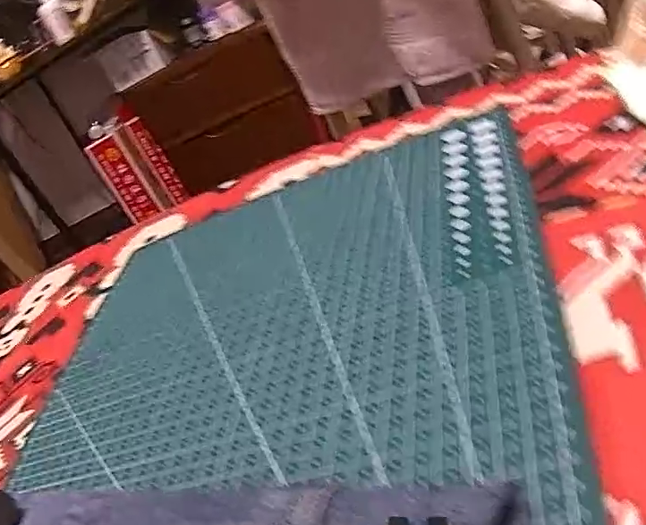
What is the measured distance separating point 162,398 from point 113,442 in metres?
0.033

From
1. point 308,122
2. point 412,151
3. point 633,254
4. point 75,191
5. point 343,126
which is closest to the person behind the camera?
point 633,254

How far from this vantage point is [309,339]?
0.967 ft

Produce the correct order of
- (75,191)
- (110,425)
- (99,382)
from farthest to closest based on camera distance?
(75,191)
(99,382)
(110,425)

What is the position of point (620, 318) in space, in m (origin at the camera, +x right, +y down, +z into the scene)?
(0.103, 0.018, 0.215)

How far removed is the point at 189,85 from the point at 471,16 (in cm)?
111.3

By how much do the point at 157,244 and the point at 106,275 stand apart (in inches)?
2.01

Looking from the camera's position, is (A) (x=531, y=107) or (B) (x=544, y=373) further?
(A) (x=531, y=107)

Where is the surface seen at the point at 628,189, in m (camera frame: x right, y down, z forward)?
(0.135, -0.037, 0.277)

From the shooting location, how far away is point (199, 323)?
1.183 ft

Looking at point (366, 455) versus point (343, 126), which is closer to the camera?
point (366, 455)

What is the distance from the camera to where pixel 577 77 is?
41.0cm

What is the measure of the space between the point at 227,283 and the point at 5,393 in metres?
0.197

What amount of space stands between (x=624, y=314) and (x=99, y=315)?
13.88 inches

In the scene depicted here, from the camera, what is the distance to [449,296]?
27.0 cm

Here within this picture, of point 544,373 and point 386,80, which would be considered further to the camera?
point 386,80

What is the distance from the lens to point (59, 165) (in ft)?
7.858

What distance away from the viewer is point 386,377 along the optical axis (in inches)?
9.72

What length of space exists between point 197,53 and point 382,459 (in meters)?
1.655

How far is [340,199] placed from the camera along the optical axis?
1.335 feet

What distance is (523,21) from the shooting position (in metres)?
0.836

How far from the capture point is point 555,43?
2.805ft

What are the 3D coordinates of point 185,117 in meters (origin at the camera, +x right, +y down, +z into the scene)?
(-0.392, -0.416, 1.835)
